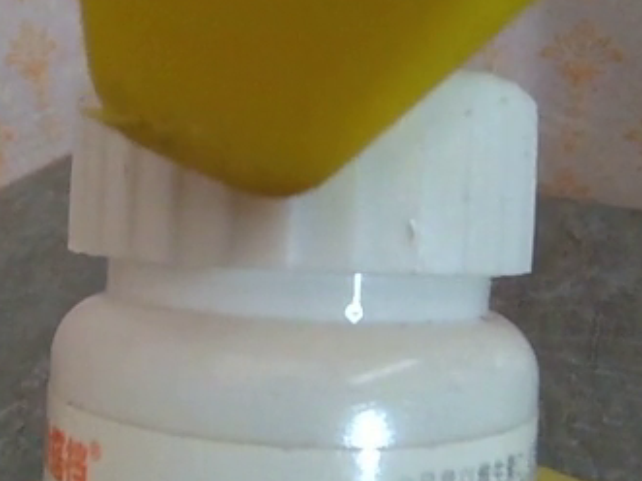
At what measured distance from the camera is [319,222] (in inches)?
2.04

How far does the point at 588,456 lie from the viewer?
1.143ft

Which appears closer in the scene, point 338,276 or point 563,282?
point 338,276

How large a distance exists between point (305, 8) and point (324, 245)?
0.02 meters

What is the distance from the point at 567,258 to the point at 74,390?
0.49 meters

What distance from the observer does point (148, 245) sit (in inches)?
2.14

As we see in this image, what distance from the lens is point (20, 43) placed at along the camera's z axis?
63.0 cm

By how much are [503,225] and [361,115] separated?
0.060 feet

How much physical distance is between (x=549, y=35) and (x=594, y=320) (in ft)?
0.88

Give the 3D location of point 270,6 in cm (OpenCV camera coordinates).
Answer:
(-0.3, -1.3, 4.1)

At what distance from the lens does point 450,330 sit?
0.06m

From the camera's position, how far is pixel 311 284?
0.174ft

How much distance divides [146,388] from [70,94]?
697mm

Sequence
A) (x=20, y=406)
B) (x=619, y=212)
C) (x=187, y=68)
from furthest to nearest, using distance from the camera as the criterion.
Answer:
(x=619, y=212), (x=20, y=406), (x=187, y=68)

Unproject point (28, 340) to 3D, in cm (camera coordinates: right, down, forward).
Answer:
(-16.9, 5.7, 43.0)

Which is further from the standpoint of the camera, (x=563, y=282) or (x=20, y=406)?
(x=563, y=282)

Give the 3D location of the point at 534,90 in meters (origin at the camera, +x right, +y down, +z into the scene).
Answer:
(0.174, -0.124, 0.634)

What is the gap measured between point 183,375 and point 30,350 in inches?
15.95

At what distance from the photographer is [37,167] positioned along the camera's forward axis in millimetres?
669

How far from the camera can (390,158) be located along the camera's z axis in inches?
2.07

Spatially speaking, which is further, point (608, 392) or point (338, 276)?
point (608, 392)

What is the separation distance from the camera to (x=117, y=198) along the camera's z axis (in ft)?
0.18

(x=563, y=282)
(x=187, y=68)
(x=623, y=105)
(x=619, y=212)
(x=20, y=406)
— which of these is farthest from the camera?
(x=623, y=105)
